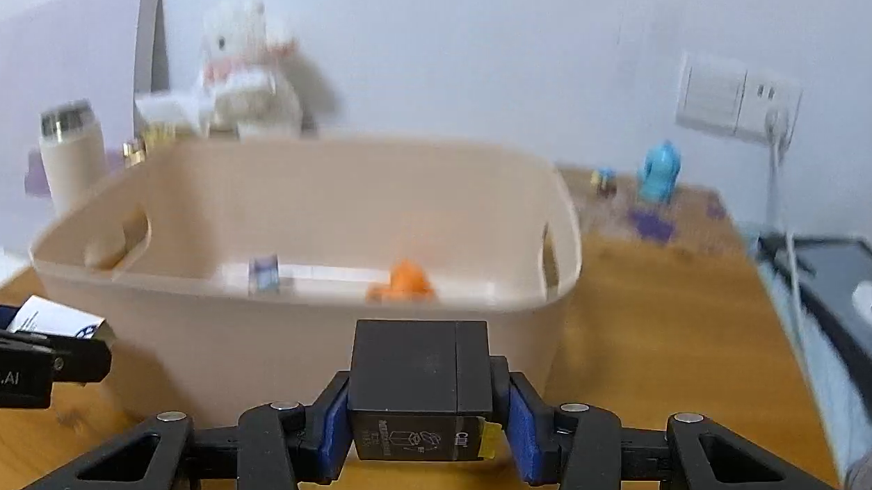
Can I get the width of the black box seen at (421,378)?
35 mm
